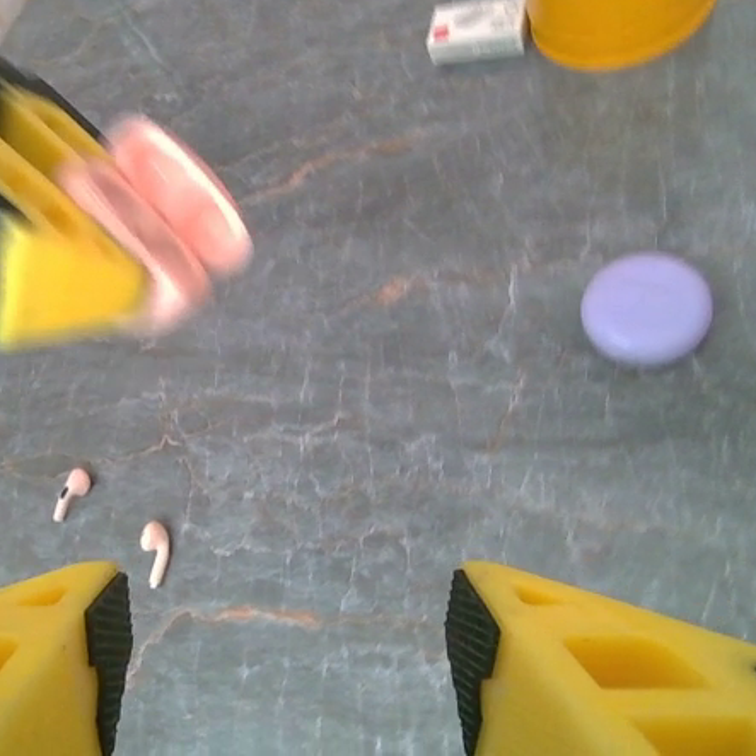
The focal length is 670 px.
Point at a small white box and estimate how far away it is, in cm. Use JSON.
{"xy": [476, 26], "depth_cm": 38.5}
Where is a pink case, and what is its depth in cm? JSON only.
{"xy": [164, 232], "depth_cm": 18.4}
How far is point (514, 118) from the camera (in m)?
0.366
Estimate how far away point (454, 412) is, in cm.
31.1
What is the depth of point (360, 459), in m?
0.322
